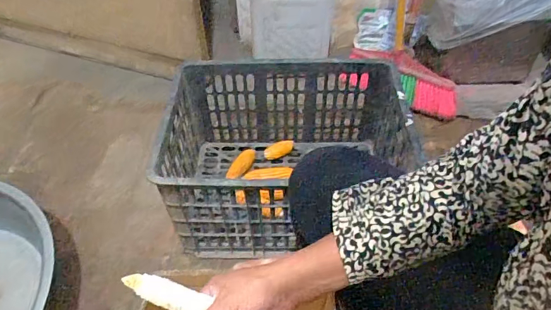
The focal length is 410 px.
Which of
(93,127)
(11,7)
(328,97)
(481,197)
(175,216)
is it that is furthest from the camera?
(11,7)

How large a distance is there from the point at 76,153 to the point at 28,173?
14.6cm

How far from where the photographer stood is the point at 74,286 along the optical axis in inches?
36.00

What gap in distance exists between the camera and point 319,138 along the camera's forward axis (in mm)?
1170

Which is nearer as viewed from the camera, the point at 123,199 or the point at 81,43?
the point at 123,199

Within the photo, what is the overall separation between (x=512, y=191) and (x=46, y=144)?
1.273 meters

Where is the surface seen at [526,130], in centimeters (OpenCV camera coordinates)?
(18.9, -1.9, 30.8)

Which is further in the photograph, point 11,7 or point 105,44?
point 11,7

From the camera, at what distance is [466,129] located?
1.195 meters

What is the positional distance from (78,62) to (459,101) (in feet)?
4.249

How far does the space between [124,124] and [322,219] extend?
74.1 cm

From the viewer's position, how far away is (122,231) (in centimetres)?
99.3

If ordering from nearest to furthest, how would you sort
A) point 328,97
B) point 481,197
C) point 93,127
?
point 481,197
point 328,97
point 93,127

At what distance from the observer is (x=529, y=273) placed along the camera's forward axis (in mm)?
305

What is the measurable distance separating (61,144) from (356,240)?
1113 mm

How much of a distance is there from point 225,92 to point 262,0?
1.096 ft

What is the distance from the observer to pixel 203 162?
110.6 cm

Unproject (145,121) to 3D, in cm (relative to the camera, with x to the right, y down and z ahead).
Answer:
(-41.5, -10.6, 130.5)

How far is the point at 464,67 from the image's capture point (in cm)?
124.3

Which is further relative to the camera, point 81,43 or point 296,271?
point 81,43

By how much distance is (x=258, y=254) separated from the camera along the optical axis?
3.023ft

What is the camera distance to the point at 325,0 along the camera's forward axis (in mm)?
1264

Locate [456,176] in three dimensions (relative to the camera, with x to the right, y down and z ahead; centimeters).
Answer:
(17.8, 2.1, 40.3)
